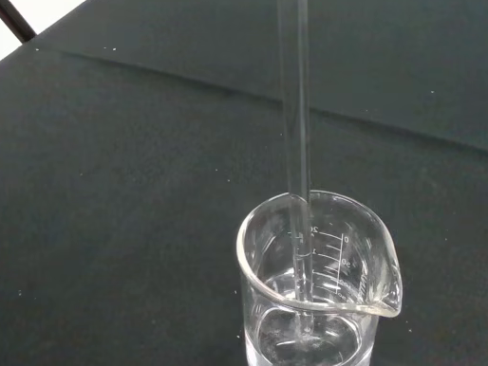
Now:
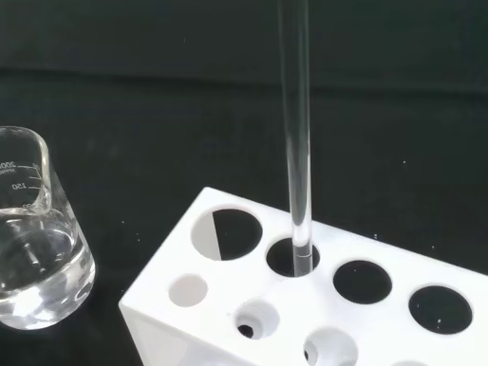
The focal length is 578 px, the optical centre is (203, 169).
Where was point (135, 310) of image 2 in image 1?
out of view
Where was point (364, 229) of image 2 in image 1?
out of view
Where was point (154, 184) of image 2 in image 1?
[419, 262]
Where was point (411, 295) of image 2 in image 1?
out of view
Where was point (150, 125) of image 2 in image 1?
[405, 187]
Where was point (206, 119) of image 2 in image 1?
[472, 194]
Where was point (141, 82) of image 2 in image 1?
[387, 132]
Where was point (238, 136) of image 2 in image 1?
out of view
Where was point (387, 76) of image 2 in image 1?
out of view
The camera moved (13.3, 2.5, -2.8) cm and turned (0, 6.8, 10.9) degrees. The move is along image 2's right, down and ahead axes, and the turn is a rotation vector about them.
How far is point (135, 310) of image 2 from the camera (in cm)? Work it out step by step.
In image 1: out of view, so can't triangulate
Estimated depth: about 22.7 cm
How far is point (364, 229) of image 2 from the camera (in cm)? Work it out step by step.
In image 1: out of view, so can't triangulate
Estimated depth: about 35.1 cm
